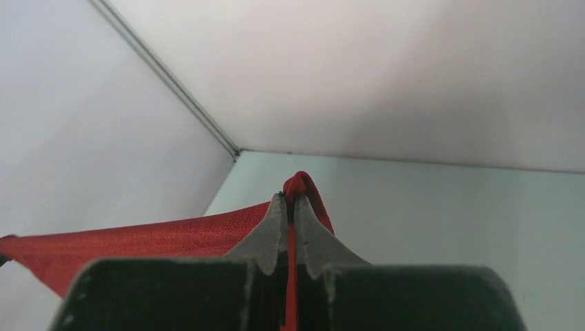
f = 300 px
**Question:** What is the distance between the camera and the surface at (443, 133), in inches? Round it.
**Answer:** About 24 in

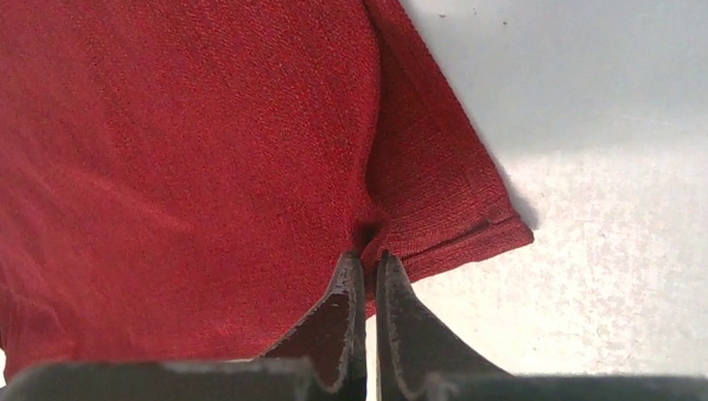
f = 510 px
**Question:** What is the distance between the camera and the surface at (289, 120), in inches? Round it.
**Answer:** About 7 in

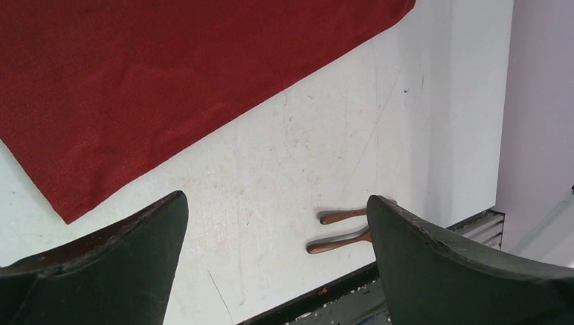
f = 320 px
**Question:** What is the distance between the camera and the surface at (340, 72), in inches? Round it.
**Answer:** About 15 in

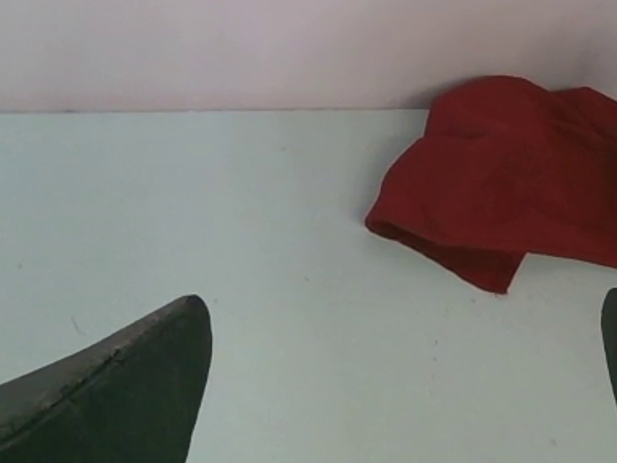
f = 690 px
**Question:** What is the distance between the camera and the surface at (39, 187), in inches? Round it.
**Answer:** About 24 in

